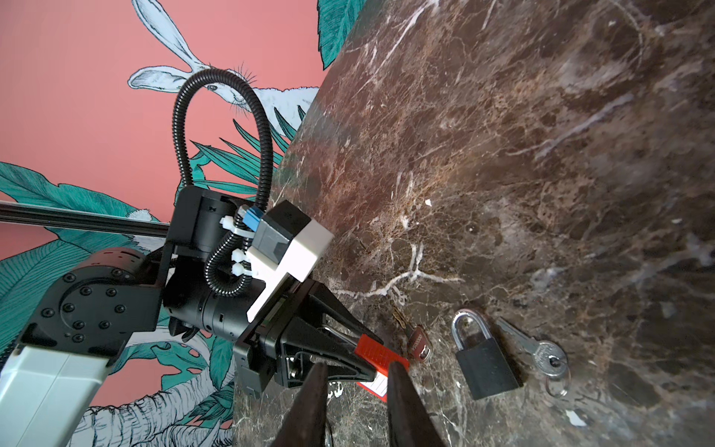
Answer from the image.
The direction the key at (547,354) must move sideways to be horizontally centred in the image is left.
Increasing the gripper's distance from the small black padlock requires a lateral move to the left.
